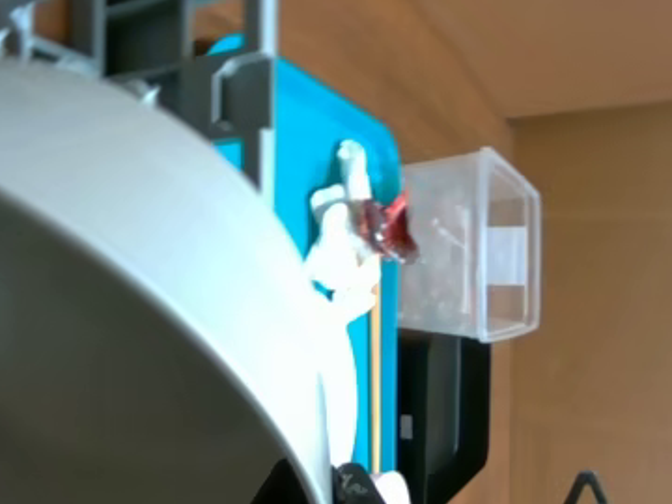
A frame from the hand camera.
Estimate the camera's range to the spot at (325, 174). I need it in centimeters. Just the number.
48.3
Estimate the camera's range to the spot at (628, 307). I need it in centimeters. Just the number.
105.8
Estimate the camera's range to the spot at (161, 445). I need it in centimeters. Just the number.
13.9
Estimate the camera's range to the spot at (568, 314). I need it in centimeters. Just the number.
110.4
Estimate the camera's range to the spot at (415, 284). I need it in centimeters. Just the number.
58.8
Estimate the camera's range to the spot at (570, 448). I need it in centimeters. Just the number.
110.2
